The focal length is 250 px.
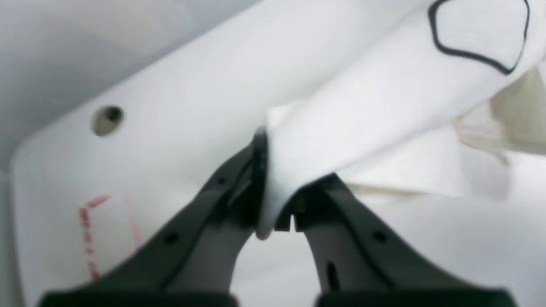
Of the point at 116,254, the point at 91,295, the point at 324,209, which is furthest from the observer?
the point at 116,254

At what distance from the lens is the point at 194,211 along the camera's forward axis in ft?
0.238

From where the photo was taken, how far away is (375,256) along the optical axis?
0.057 meters

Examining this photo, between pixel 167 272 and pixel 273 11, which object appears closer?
pixel 167 272

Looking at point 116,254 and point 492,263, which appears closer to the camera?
point 492,263

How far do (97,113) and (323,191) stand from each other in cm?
63.9

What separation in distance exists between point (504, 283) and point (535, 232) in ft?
0.212

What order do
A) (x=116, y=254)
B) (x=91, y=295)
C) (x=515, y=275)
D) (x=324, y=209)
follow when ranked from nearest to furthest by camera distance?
(x=91, y=295) → (x=324, y=209) → (x=515, y=275) → (x=116, y=254)

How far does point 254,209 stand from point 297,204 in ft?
0.058

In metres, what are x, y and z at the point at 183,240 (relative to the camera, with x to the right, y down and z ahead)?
(-0.023, 0.022, 0.062)

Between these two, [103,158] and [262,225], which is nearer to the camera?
[262,225]

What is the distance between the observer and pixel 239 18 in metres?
0.538

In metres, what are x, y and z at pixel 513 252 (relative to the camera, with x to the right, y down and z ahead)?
(0.257, 0.106, 0.251)

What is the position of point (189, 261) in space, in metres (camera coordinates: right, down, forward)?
(-0.020, 0.026, 0.058)

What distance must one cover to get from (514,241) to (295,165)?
0.310 m

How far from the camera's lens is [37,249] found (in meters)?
0.454

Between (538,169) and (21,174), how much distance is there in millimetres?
920

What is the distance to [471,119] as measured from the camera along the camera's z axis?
305 mm

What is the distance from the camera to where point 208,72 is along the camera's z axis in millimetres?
501

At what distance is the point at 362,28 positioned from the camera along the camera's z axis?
0.426m

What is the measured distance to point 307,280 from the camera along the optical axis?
0.976 ft

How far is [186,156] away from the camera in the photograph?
431mm

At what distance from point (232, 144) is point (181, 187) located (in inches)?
4.31
